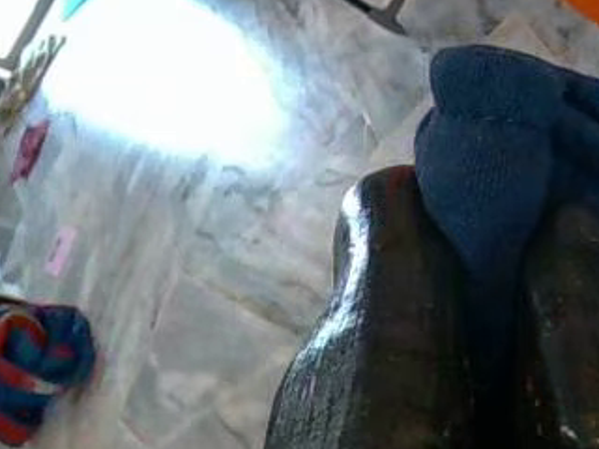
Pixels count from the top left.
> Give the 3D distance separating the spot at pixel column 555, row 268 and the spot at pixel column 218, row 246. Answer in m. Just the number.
1.44
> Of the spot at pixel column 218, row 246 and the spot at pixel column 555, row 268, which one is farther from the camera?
spot at pixel column 218, row 246
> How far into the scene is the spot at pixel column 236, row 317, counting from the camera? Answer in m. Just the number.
1.36
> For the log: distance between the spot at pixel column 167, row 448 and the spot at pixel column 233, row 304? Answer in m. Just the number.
0.27
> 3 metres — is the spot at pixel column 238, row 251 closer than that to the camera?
Yes.
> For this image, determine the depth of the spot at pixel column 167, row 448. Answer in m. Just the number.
1.39
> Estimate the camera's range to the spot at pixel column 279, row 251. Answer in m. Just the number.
1.33
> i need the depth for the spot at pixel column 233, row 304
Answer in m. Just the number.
1.39
